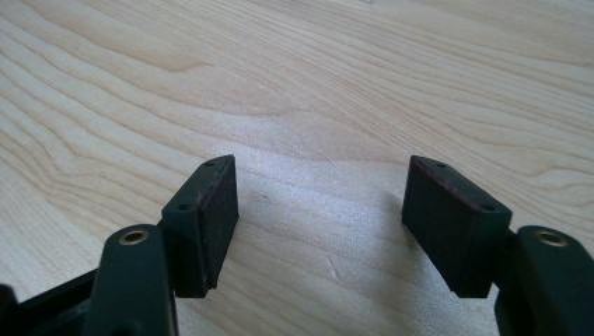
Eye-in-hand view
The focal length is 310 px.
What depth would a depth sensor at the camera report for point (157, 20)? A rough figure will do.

Roughly 163 mm from the viewpoint.

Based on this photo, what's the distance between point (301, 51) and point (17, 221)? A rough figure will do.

I get 137 mm.

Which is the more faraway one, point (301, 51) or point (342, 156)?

Point (301, 51).

